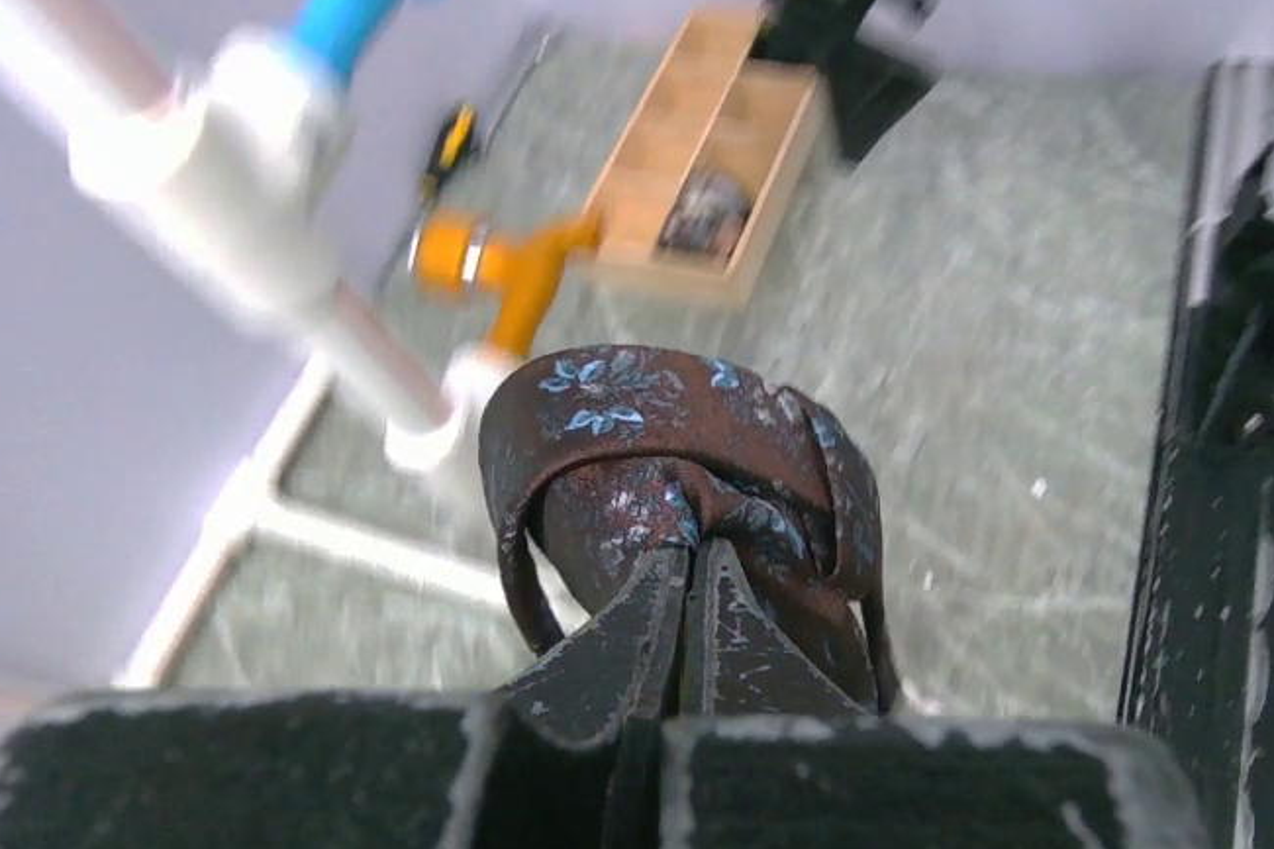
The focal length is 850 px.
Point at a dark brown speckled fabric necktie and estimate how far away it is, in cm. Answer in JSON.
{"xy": [653, 449], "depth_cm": 15.5}
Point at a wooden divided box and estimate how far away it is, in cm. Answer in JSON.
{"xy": [728, 116], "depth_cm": 79.7}
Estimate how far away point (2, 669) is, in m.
0.571
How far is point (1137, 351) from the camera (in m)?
0.649
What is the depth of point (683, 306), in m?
0.741
